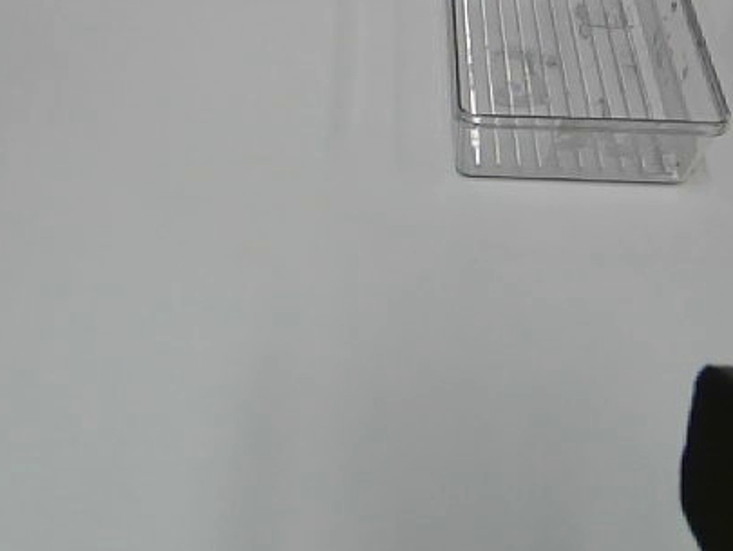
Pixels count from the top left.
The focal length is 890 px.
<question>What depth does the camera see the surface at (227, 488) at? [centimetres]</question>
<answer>37.0</answer>
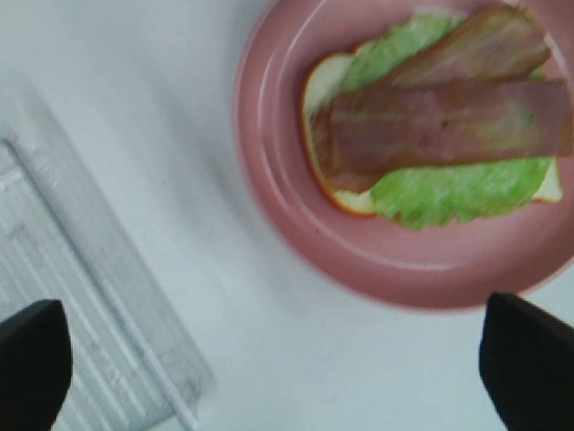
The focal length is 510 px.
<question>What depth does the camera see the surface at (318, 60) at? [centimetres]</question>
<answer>27.9</answer>
